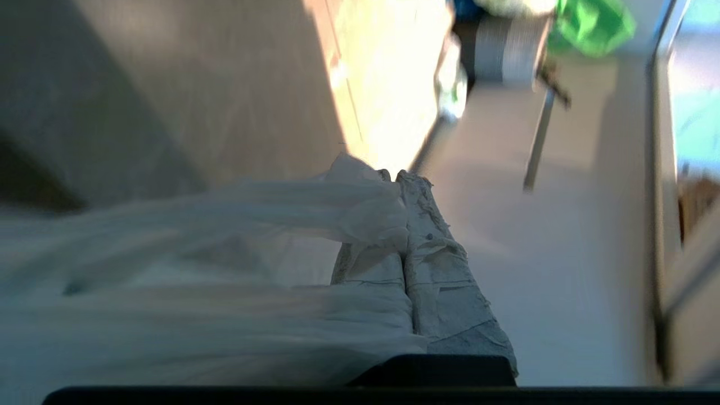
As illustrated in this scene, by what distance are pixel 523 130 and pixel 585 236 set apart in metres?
0.542

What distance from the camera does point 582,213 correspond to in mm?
1176

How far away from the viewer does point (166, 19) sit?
0.491m

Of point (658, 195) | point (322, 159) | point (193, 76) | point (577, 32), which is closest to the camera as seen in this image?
point (193, 76)

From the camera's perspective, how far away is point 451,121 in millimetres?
1630

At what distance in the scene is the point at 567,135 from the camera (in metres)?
1.418

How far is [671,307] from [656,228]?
0.287 meters

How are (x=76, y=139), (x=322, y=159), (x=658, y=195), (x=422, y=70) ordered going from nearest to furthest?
(x=76, y=139) → (x=322, y=159) → (x=658, y=195) → (x=422, y=70)

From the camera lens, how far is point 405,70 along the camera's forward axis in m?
1.244

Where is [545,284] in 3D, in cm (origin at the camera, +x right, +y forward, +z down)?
(53.2, 104.5, 23.0)

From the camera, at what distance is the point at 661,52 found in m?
1.587

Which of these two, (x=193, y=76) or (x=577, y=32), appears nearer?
(x=193, y=76)

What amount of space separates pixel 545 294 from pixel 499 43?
103.9 cm

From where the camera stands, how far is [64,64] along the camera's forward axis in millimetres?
401

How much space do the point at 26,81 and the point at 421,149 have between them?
1.317 meters

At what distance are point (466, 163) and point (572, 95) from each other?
59.7 centimetres

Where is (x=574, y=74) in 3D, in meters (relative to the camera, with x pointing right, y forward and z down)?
(0.967, 1.636, -0.593)

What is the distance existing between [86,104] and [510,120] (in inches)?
58.26

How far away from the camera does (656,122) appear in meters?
1.333

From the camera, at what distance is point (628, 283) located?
1.003 metres

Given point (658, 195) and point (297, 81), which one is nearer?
point (297, 81)

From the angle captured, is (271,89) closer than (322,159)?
Yes

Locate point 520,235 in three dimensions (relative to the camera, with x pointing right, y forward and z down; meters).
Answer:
(0.511, 1.166, 0.099)
